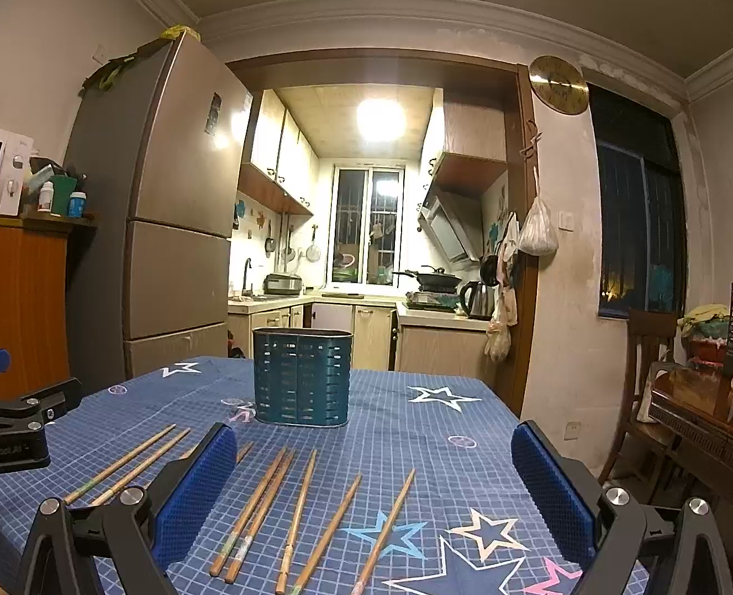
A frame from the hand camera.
Input: From pixel (x=509, y=284), how far is the chair at (x=644, y=368)? Round it.
Output: About 0.9 m
Input: What's the 3D distance pixel (x=634, y=335) to the chopsticks at (x=296, y=523)? Round it.
Output: About 1.7 m
Input: What's the distance from my viewpoint to the holder at (x=301, y=377)? Round it.
Output: About 0.5 m
Input: depth from camera for the chair at (x=644, y=368)
Round it.
Output: About 1.2 m
Input: Depth estimate for pixel (x=463, y=127), please. Round it.
Output: About 1.6 m
Input: Can you tell how far pixel (x=634, y=335) is from the camera? Round it.
Output: About 1.3 m
Input: how far away is pixel (x=509, y=284) from the camera in this shot
Round it.
Output: About 1.5 m
